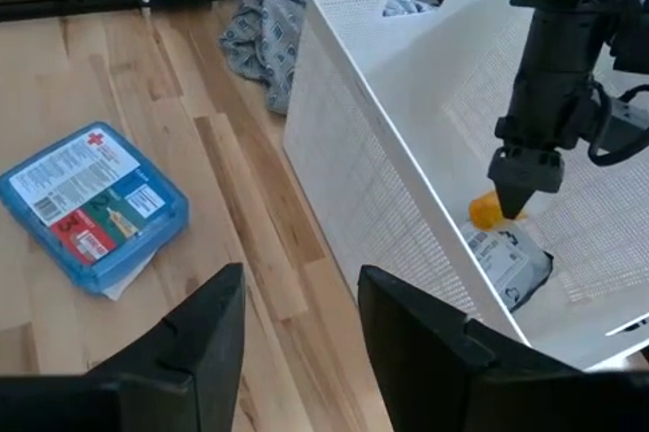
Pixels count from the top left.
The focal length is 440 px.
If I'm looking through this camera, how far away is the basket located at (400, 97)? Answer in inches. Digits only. 23.5
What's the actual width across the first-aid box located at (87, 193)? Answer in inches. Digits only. 6.4
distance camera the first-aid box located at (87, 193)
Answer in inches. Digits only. 17.4
